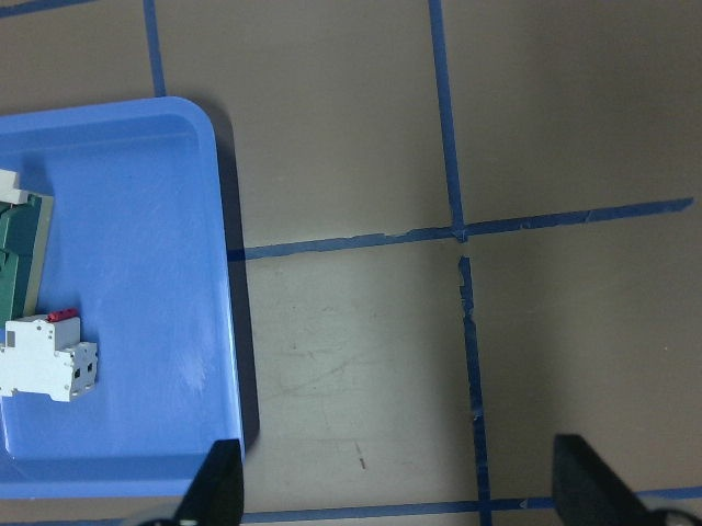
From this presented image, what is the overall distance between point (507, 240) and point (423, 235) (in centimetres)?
6.9

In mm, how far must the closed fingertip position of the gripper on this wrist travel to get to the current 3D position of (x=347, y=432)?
299

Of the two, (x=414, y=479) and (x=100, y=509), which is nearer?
(x=414, y=479)

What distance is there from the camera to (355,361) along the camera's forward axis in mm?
440

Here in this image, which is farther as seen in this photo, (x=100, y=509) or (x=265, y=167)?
(x=100, y=509)

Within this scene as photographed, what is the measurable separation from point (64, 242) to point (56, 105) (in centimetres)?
12.1

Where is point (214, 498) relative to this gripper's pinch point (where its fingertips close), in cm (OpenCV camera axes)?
(-4.4, -0.4, -4.4)

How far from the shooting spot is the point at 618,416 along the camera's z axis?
0.424 m

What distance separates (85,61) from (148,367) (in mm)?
274

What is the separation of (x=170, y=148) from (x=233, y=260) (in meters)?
0.110

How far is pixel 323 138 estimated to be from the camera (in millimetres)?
428

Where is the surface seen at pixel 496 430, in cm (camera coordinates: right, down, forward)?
(12.1, 14.1, 43.3)

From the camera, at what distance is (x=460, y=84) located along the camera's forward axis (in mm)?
415

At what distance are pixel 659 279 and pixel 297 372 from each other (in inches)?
12.21

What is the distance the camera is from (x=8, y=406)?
0.469 metres

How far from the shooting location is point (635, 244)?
1.352ft

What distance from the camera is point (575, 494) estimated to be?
0.426ft

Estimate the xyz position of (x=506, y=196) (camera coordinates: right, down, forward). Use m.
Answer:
(0.125, -0.056, 0.418)

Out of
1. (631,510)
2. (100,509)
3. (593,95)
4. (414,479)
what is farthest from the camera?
(100,509)

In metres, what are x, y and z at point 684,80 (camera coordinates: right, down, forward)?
(0.261, -0.146, 0.399)

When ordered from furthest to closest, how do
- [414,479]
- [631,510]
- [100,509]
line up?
[100,509] > [414,479] > [631,510]

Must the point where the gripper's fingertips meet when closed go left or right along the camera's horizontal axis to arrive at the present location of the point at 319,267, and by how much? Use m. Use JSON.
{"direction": "left", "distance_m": 0.042}

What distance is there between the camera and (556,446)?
0.467ft

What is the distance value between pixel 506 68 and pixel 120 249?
362 mm

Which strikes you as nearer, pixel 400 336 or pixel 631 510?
pixel 631 510

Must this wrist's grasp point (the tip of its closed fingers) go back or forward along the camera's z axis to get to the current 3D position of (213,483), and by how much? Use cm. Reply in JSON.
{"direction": "back", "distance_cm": 4.1}

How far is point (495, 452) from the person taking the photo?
435 mm
